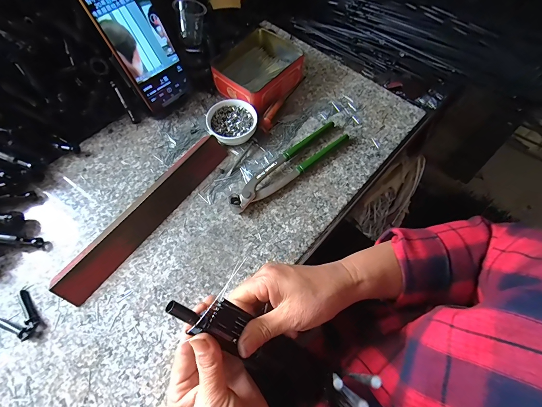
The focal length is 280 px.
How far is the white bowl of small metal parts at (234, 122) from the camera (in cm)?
40.7
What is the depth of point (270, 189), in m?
0.378
